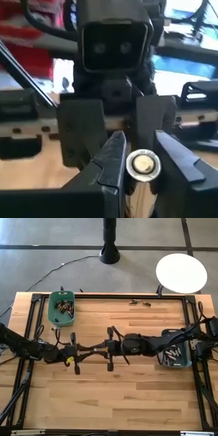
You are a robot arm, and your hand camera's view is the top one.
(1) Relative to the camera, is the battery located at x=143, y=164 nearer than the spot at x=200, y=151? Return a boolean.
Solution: True
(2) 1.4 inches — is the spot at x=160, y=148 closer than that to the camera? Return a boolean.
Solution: False
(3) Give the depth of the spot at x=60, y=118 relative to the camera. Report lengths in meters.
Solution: 0.146 meters
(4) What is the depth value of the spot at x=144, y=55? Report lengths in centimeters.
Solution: 16.3 centimeters
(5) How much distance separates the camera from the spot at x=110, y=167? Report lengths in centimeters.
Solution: 7.1 centimeters
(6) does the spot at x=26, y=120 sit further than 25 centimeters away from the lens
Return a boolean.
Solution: False
